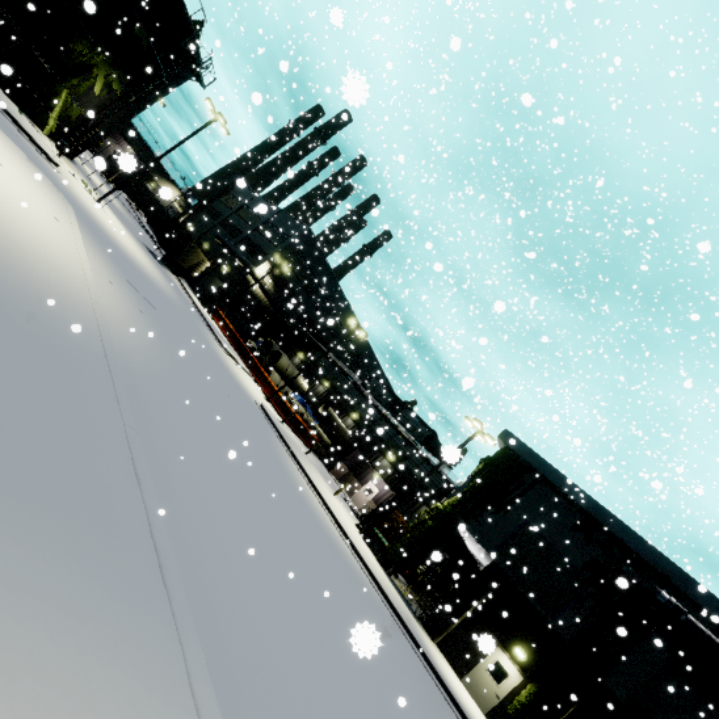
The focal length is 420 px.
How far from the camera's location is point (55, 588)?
335 centimetres

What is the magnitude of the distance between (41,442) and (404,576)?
100 ft

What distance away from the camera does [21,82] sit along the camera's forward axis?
77.9ft

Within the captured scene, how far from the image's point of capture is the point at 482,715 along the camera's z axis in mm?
18042

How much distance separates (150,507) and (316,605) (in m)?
6.11

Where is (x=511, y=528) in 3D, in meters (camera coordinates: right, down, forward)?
(8.07, 9.12, 22.82)

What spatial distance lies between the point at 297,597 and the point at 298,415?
28.3 m

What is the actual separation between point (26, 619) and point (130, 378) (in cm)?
732

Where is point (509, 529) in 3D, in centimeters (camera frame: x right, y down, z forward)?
(800, 918, 2280)

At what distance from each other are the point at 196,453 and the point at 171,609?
5747 mm

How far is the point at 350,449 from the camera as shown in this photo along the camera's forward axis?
130 ft

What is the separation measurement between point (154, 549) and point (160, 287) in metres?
24.5

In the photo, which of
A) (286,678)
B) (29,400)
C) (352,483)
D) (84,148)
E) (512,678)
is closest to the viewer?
(29,400)

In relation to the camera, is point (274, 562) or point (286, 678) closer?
point (286, 678)

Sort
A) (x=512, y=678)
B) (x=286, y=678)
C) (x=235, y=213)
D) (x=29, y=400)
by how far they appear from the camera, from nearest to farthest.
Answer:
(x=29, y=400) → (x=286, y=678) → (x=512, y=678) → (x=235, y=213)

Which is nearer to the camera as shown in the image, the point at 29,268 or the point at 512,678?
the point at 29,268

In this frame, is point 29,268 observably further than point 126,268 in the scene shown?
No

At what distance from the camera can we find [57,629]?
122 inches

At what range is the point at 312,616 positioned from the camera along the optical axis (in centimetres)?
918

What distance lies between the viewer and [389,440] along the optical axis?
39.2 metres

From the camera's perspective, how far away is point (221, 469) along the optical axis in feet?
35.4

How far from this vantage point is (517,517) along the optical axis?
75.6 feet

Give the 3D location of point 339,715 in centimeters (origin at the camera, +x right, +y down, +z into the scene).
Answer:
(-36, 606, 694)
